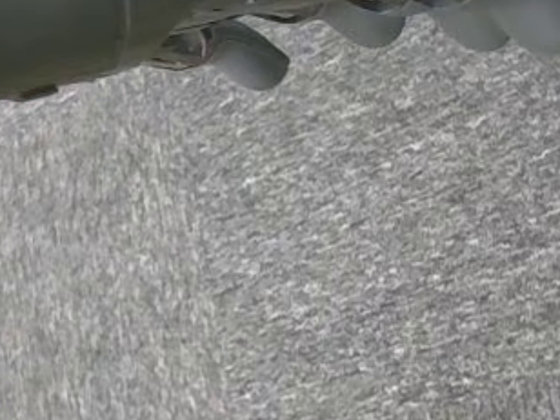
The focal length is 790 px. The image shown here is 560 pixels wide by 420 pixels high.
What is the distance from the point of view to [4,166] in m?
1.143

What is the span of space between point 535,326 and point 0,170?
31.79 inches

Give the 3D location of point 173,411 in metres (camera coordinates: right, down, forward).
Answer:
(-0.115, 0.224, 0.872)

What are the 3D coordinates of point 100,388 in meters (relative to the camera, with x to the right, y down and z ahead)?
(-0.210, 0.214, 0.955)

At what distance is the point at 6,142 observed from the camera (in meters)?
1.150

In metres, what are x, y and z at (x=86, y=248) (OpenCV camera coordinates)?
(-0.233, 0.050, 1.005)

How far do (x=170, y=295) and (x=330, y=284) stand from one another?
22.1cm

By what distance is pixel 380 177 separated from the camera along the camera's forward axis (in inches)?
29.00

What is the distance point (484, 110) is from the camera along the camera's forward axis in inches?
26.60

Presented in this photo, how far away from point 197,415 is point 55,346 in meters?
0.266

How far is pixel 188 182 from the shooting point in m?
0.904

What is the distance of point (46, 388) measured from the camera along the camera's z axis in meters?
1.026

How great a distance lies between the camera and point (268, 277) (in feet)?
2.658

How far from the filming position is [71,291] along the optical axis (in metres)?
1.015

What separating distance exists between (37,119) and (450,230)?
2.112ft

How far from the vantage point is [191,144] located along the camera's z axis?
906mm
